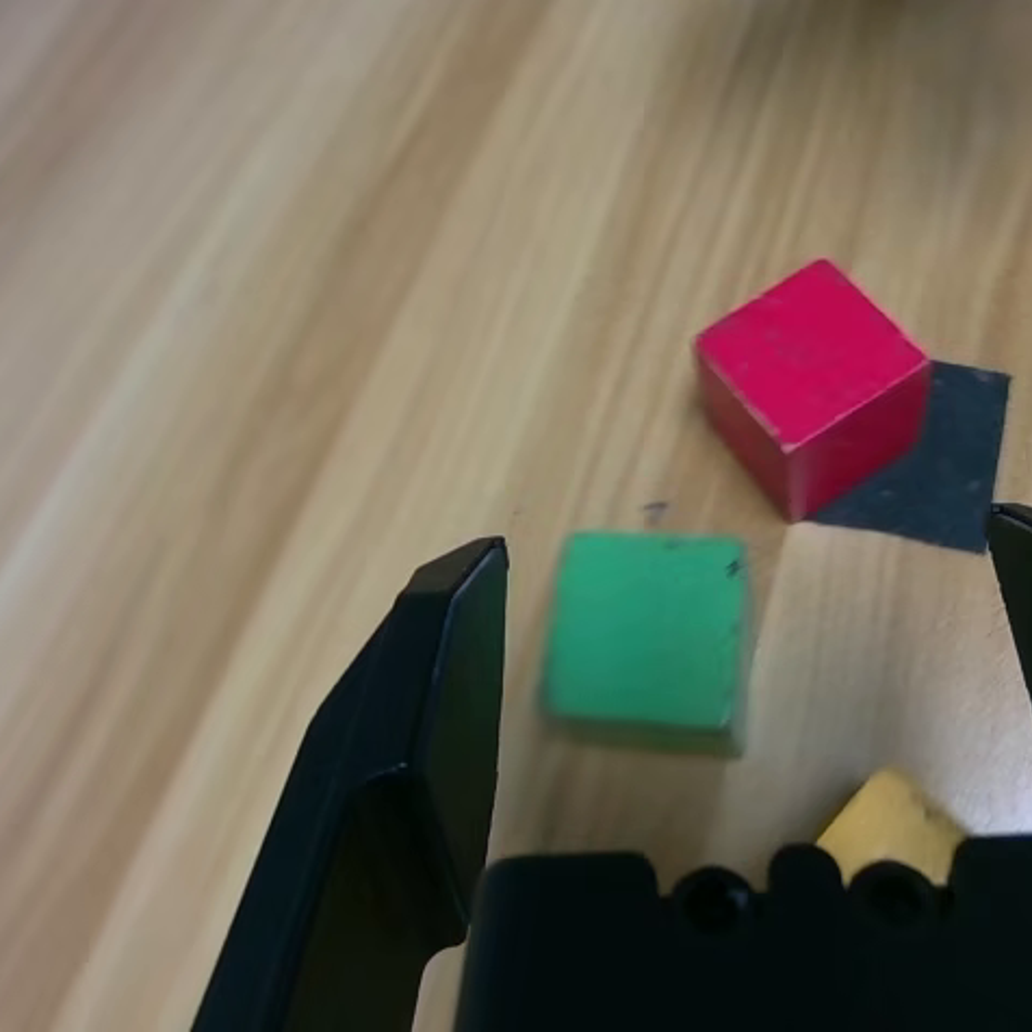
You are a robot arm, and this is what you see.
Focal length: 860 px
Query: width of the green block? A rough figure will do.
Result: roughly 4 centimeters
